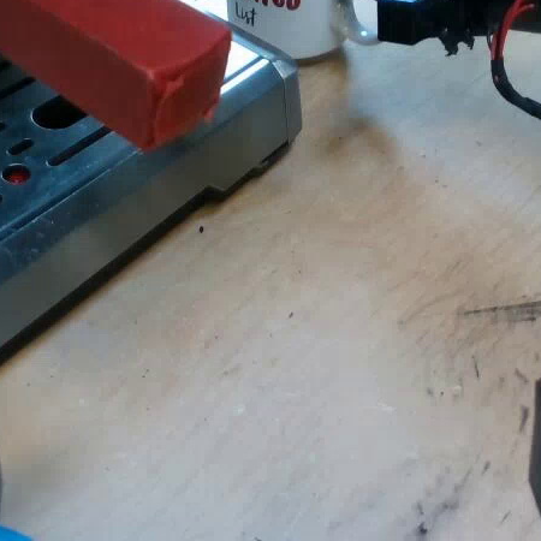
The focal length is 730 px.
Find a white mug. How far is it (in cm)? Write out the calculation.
Location: (289, 5)
Edges: (227, 11), (354, 11)
Size in the image = 354 - 227 = 127 px
True size: about 7.7 cm
Depth = focal length * true size / size in the image = 730 * 7.7 / 127 = 44.3 cm
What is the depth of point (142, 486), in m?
0.269
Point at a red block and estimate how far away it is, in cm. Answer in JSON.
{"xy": [126, 51], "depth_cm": 11.1}
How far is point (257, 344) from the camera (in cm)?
31.7
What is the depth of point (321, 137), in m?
0.418
